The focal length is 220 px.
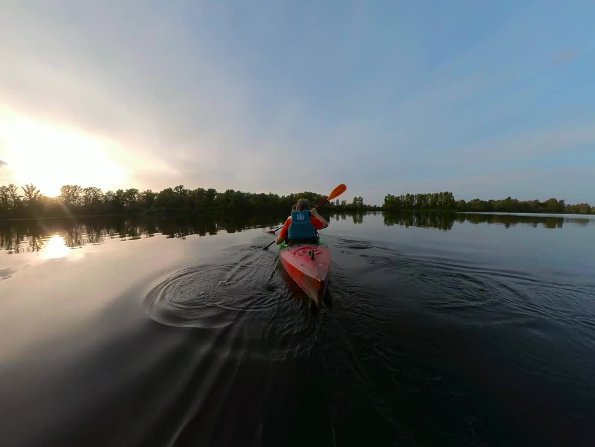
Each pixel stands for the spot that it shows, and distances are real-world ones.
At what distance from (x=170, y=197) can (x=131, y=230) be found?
4259cm

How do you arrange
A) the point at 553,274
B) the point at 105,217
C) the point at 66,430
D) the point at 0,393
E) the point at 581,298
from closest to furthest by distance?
the point at 66,430, the point at 0,393, the point at 581,298, the point at 553,274, the point at 105,217

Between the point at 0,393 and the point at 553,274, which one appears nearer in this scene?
the point at 0,393

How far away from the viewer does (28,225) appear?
2892 centimetres

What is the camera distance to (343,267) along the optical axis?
24.9 feet

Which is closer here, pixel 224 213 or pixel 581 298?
pixel 581 298

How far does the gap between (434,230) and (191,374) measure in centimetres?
1956

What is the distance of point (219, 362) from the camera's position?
3.04 m

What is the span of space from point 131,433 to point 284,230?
578cm

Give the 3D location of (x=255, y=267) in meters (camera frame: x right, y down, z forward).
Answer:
(-1.47, 1.53, 7.48)

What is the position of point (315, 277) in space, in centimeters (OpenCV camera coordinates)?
(32, 106, 432)

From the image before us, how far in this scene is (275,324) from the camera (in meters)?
3.92

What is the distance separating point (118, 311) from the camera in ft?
14.9

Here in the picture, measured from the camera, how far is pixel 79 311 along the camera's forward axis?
456cm

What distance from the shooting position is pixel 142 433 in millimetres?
2082

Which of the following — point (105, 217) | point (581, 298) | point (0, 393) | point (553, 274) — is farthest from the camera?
point (105, 217)

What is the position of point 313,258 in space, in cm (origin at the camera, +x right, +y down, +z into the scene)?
(34, 79, 492)

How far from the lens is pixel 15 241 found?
46.6 feet

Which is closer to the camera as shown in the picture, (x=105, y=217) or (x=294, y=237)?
(x=294, y=237)

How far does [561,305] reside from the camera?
15.7 feet

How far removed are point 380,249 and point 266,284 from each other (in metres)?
6.63

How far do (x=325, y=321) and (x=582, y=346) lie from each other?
3.86m

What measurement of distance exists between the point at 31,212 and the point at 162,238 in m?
51.5
